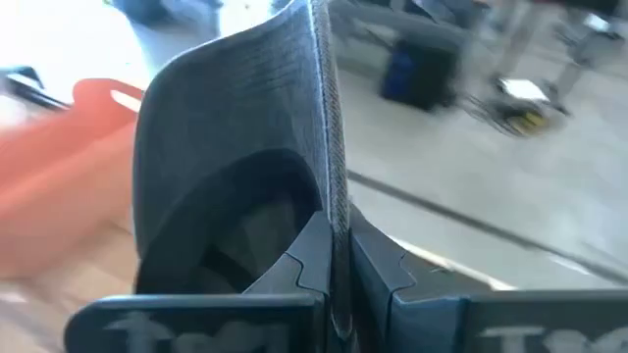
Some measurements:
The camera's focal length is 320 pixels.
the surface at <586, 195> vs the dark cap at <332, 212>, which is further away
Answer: the surface at <586, 195>
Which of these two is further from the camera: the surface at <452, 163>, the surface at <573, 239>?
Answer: the surface at <452, 163>
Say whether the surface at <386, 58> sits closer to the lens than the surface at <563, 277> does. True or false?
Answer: false
